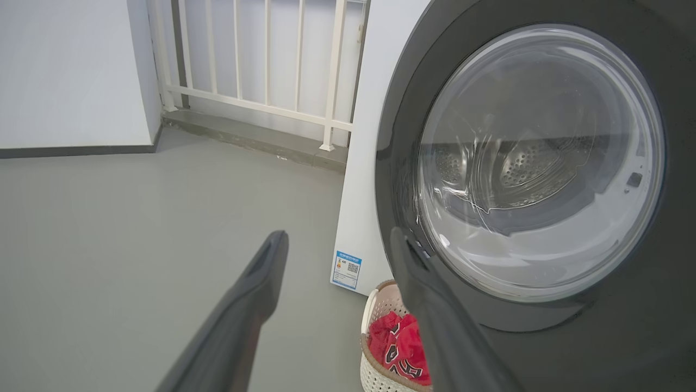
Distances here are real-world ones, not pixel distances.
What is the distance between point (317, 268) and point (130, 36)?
3.879 feet

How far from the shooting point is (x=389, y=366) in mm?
487

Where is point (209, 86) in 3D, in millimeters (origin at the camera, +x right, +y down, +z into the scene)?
(-737, -549, 1483)

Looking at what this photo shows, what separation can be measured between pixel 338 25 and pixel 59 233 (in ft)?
3.920

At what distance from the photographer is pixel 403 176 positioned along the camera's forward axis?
515 millimetres

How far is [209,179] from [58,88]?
2.250 feet

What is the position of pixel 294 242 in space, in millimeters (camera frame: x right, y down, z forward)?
(-162, 176, 885)

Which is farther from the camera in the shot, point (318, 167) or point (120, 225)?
point (318, 167)

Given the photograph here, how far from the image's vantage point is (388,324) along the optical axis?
0.554 metres

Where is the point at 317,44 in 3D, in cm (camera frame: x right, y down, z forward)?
(-12.2, -64.0, 121.9)

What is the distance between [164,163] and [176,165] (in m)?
0.057

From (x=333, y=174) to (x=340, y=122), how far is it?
258mm

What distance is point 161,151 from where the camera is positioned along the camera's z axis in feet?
4.453

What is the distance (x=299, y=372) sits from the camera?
53.8cm

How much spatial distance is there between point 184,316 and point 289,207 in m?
0.526

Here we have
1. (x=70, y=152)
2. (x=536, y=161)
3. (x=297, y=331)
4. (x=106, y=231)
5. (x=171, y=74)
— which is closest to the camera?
(x=536, y=161)

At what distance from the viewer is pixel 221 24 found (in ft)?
4.277

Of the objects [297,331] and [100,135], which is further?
[100,135]

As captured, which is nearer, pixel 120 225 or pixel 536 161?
pixel 536 161

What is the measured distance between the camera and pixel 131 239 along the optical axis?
2.621 feet

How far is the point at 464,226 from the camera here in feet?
1.762

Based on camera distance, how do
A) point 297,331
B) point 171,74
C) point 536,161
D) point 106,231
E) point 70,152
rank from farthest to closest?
point 171,74, point 70,152, point 106,231, point 297,331, point 536,161

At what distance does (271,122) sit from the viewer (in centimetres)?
153.4
